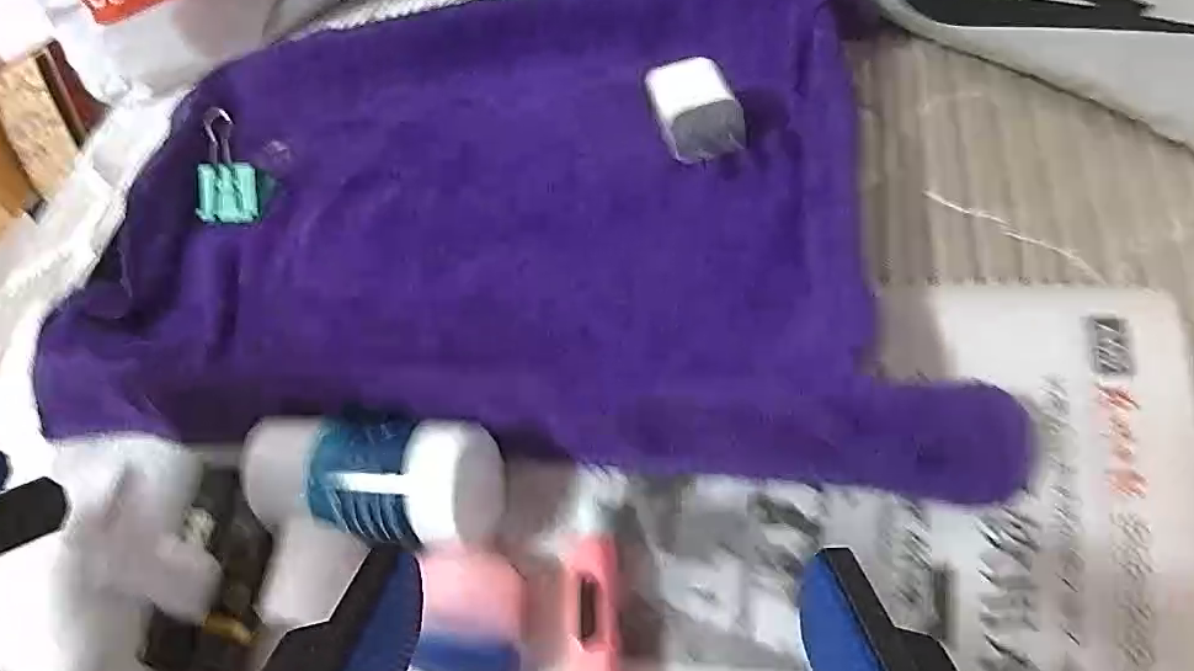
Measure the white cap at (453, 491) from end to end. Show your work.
True size ≈ 3.3 cm
Edge pixels: (453, 422), (453, 542)
Apparent size = 542 − 422 = 120 px
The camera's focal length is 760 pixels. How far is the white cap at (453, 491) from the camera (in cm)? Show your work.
Distance from the camera = focal length × true size ÷ apparent size = 760 × 3.3 ÷ 120 = 20.9 cm
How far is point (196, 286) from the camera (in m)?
0.32
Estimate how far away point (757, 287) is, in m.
0.24
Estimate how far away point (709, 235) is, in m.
0.26
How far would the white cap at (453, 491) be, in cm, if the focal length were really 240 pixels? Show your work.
Distance from the camera = focal length × true size ÷ apparent size = 240 × 3.3 ÷ 120 = 6.6 cm
